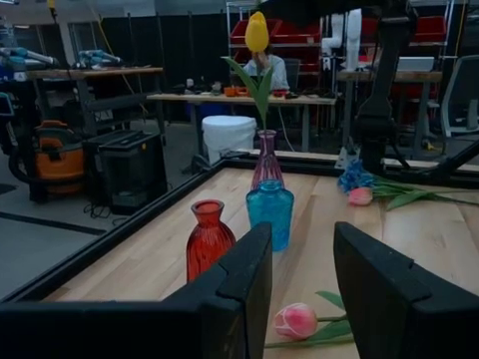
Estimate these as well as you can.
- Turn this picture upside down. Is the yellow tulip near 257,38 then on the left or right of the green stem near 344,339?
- Right
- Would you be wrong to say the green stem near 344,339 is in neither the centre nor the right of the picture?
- Yes
